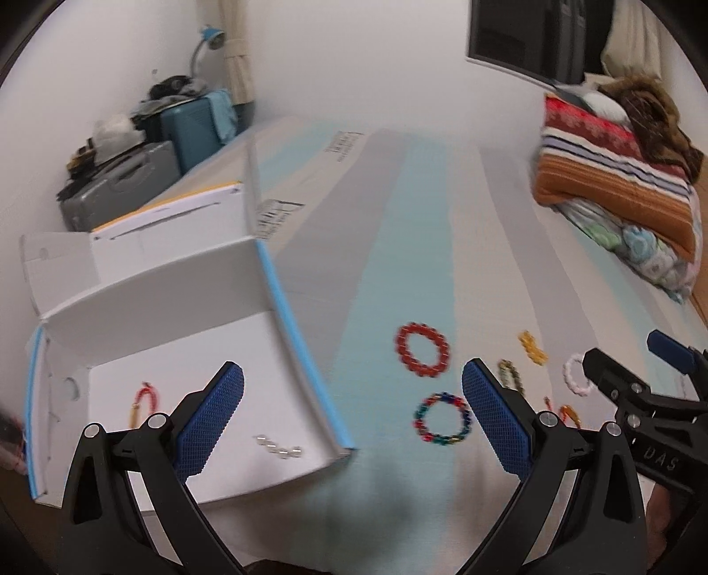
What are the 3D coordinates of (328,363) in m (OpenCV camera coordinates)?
(-0.027, 0.083, 0.309)

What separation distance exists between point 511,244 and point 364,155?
557 mm

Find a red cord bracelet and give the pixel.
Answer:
(144, 398)

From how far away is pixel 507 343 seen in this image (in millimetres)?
332

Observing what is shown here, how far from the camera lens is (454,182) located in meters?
0.729

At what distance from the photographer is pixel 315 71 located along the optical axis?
88.6cm

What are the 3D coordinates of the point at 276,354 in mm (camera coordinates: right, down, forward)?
(-89, 75, 311)

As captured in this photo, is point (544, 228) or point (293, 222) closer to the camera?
point (293, 222)

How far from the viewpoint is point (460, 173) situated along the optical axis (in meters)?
0.778

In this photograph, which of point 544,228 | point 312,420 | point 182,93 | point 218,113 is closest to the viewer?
point 312,420

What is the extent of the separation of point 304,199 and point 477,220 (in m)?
0.411

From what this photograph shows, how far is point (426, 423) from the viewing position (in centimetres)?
26.0

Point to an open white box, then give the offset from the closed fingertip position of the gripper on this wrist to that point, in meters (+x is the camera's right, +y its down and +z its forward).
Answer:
[186,335], offset (-0.222, 0.025, 0.184)

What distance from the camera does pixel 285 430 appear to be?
0.248 metres

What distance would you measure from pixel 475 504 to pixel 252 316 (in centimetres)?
35.2

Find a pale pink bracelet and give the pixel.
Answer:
(575, 374)

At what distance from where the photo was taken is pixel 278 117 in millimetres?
1042

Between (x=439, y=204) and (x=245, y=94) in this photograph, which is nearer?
(x=439, y=204)

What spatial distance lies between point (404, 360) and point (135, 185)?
91.2 centimetres

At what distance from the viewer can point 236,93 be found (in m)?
0.880
